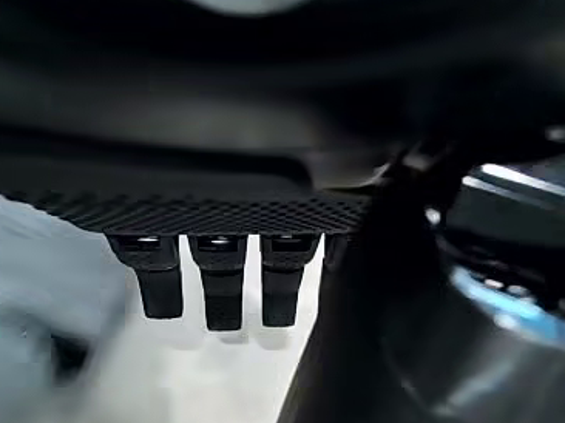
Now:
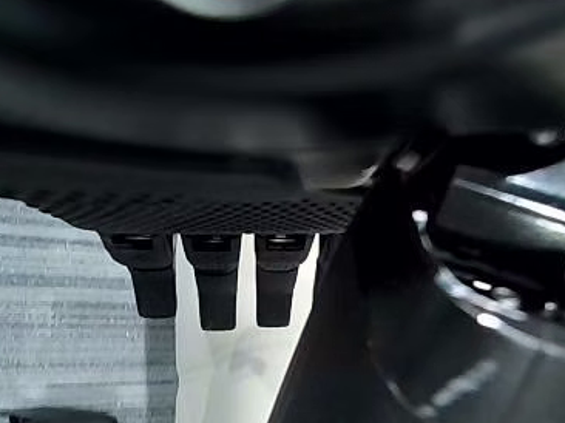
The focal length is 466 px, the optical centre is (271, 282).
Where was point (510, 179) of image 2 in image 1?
moved
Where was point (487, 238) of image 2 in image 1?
on the gripper
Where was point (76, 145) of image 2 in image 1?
on the gripper
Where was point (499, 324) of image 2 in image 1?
moved
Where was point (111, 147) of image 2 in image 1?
on the gripper
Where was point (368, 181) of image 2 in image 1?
on the gripper
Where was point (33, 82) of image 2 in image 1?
on the gripper
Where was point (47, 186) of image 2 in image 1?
on the gripper
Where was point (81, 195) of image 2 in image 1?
on the gripper
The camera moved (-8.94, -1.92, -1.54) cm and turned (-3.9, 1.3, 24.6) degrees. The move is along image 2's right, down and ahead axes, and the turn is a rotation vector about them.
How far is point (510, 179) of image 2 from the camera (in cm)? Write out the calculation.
In image 1: it moved, so can't triangulate
Depth by eye ≈ 5.7 cm
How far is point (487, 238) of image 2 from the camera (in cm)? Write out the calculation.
In image 1: it moves with the camera, so can't triangulate
Depth by eye ≈ 6.0 cm
